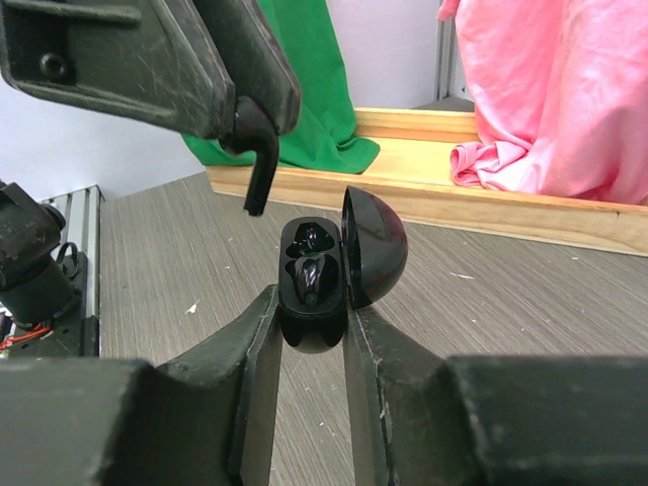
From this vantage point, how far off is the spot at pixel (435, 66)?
Approx. 82.9 cm.
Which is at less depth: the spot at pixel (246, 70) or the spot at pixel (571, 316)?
The spot at pixel (246, 70).
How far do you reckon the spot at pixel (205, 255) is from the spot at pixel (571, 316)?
Approx. 40.5 cm.
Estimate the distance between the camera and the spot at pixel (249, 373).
Approx. 8.0 cm.
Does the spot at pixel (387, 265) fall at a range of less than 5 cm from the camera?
No.
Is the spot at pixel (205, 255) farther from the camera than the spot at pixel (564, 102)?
Yes.
